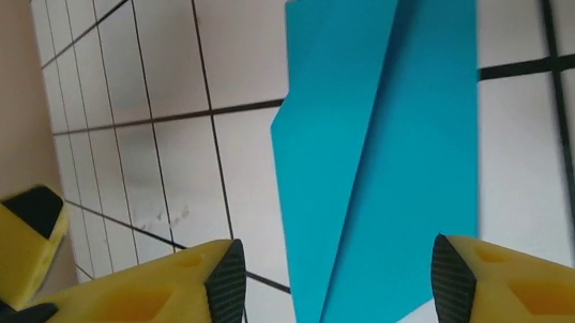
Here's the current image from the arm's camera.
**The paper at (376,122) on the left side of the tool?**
no

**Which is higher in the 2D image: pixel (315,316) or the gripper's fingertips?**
the gripper's fingertips

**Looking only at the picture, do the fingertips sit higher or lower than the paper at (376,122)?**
lower

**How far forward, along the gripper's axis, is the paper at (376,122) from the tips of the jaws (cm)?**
around 7.5 cm

